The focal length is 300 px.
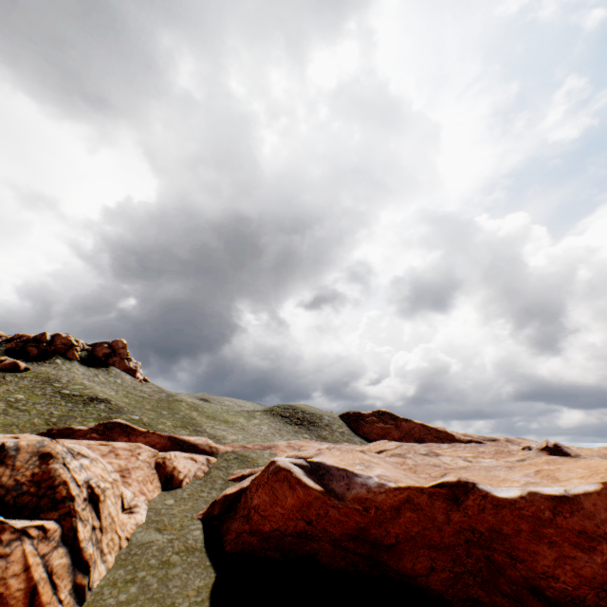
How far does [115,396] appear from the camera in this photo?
50062 millimetres

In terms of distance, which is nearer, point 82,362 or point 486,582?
point 486,582

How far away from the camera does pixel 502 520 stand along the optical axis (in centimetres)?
1541

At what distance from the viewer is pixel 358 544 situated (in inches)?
703

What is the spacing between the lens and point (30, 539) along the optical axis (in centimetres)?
1278

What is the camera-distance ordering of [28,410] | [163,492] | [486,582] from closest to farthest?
[486,582] < [163,492] < [28,410]

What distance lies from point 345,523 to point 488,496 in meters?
7.79

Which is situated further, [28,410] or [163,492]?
[28,410]

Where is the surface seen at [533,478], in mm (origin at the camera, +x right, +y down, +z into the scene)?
(13593, 10342, 17938)

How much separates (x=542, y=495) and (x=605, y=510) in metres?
2.67

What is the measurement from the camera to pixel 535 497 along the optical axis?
14.9 meters

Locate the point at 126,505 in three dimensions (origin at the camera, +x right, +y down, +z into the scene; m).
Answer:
(-12.49, 14.30, 21.44)

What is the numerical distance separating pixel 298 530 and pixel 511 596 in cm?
1145

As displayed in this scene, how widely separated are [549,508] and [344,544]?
10.9 metres

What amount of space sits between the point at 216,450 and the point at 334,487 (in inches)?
814

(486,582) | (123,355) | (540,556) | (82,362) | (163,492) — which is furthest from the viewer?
(123,355)

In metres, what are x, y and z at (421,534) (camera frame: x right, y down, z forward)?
(6.54, 12.78, 16.80)

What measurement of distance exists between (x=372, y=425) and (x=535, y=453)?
108ft

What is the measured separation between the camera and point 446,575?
54.5ft

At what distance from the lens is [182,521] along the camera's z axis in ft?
69.3

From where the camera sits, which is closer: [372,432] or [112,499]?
[112,499]

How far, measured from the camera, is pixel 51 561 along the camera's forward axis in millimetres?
13078

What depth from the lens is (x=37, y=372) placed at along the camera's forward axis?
49.3 m
